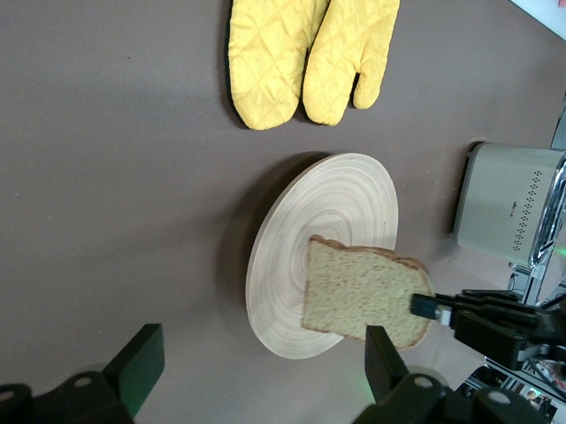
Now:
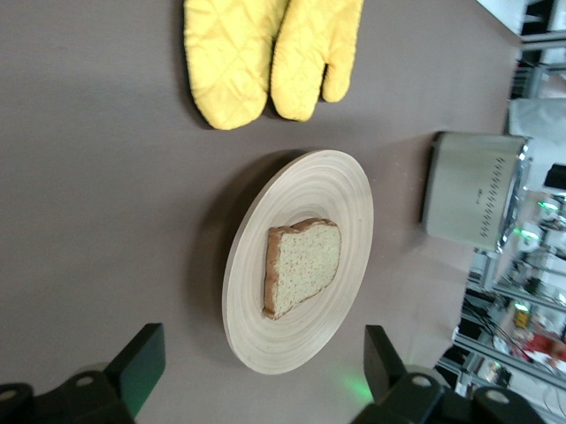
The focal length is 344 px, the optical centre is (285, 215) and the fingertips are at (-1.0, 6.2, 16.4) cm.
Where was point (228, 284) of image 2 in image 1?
[252, 268]
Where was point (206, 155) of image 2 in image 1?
[240, 152]
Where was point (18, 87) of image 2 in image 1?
[91, 89]
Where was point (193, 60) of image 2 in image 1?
[234, 68]
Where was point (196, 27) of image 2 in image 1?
[238, 40]
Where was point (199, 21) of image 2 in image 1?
[241, 35]
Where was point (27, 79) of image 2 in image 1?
[99, 82]
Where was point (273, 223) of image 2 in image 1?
[298, 219]
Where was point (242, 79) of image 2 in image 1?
[277, 85]
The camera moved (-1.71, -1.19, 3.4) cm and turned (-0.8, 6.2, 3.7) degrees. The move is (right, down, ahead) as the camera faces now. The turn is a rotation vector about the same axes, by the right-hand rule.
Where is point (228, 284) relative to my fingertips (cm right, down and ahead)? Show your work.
In image 1: (252, 268)
Lens distortion: small
Corrected for the turn = (252, 268) rotated by (0.8, -6.2, -3.7) degrees = (217, 267)
Shift in y = 267 − 284 = -17 px
Pixels from centre = 267 − 215 = 52 px
Depth = (focal length × move down − pixels from centre × move ahead) / shift = (344 × (-1.19) − 52 × 3.4) / (-17) = (-409.36 − 176.8) / (-17) = -586.16 / (-17) = 34.5 cm
Right of the camera = (x − centre x) × depth / focal length = (228 − 285) × 34.5 / 344 = -5.7 cm
Down from the camera = (y − centre y) × depth / focal length = (284 − 215) × 34.5 / 344 = 6.9 cm
From the fingertips = (right, down, depth) − fingertips = (-5.7, 6.9, 34.5) − (-1.0, 6.2, 16.4) = (-4.7, 0.7, 18.1) cm
Between the fingers? no
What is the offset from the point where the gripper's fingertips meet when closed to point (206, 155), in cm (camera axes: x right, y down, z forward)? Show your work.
In image 1: (240, 152)
Lens distortion: small
Corrected for the turn = (240, 152) rotated by (0.8, -6.2, -3.7) degrees = (197, 150)
Shift in x = 197 − 206 = -9 px, too small to triangulate
Depth by eye ≈ 33.8 cm
Right of the camera = (x − centre x) × depth / focal length = (206 − 285) × 33.8 / 344 = -7.8 cm
Down from the camera = (y − centre y) × depth / focal length = (155 − 215) × 33.8 / 344 = -5.9 cm
From the fingertips = (right, down, depth) − fingertips = (-7.8, -5.9, 33.8) − (-1.0, 6.2, 16.4) = (-6.8, -12.1, 17.4) cm
Between the fingers? no
